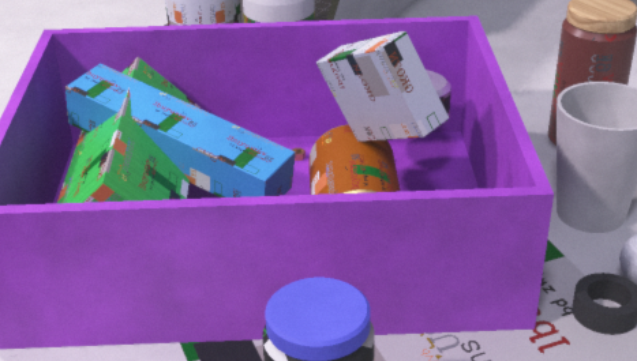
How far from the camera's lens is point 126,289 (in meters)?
0.673

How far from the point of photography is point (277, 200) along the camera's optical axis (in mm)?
642

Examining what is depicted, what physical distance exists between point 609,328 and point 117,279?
13.99 inches

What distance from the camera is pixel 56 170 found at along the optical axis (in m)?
0.873

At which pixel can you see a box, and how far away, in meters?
[186, 135], 0.778 meters

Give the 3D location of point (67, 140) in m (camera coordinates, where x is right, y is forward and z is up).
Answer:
(-0.240, 0.919, 0.038)

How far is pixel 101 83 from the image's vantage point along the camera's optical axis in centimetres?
81.9

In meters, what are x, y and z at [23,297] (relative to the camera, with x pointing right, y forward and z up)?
(-0.208, 0.674, -0.083)

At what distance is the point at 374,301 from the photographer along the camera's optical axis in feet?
2.254

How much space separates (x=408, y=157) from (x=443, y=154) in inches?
1.34

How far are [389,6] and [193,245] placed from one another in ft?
1.905

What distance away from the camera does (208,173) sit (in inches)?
30.59

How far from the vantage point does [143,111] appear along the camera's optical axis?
797mm

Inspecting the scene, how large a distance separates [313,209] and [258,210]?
0.120 feet

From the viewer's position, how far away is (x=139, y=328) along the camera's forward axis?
27.30 inches
